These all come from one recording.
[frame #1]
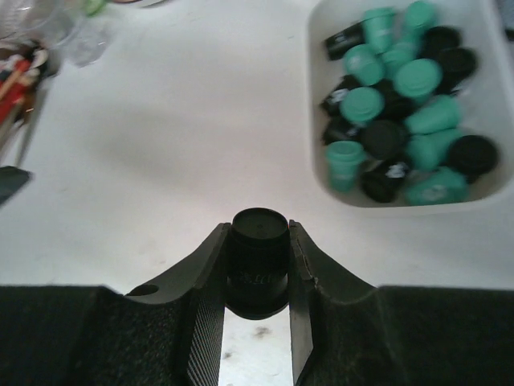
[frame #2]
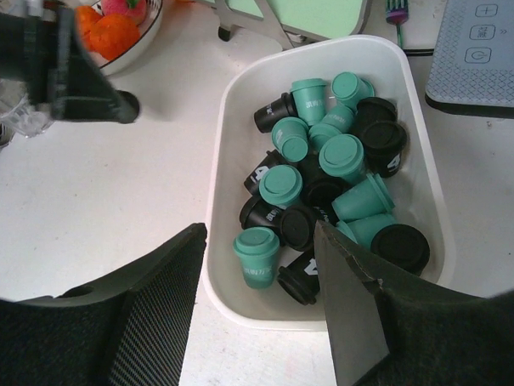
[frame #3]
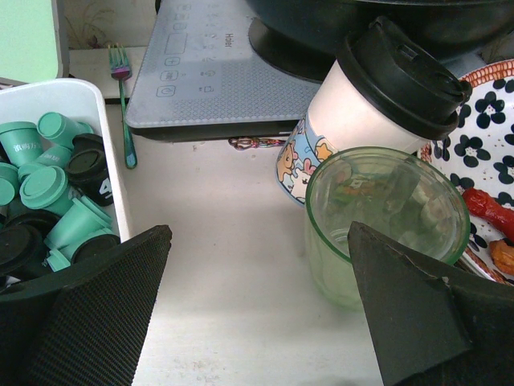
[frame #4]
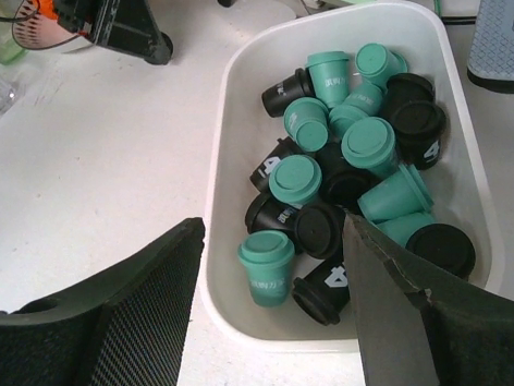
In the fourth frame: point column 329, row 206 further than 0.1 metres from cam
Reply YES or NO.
YES.
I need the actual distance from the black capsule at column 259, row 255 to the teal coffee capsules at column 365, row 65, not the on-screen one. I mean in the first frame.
Around 0.257 metres.
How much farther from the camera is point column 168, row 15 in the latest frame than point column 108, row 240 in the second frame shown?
0.145 metres.
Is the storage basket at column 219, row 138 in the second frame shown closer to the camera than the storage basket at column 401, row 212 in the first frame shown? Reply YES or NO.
NO.
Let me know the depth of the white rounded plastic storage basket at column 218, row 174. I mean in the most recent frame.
Around 0.280 metres.
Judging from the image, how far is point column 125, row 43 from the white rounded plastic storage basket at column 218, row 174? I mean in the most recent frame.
Around 0.193 metres.
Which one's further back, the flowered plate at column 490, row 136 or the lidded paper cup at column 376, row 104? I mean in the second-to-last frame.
The flowered plate.
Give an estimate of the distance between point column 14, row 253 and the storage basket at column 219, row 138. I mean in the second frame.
Around 0.313 metres.
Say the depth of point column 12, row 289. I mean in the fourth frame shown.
Around 0.385 metres.
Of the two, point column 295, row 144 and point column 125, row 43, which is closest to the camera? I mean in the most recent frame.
Point column 295, row 144.
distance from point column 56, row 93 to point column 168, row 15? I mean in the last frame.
Around 0.161 metres.
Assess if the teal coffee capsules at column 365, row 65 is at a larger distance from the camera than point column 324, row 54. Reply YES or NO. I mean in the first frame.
NO.
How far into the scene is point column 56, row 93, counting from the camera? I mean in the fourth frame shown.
Around 0.512 metres.
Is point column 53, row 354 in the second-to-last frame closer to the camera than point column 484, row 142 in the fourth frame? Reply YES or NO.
YES.
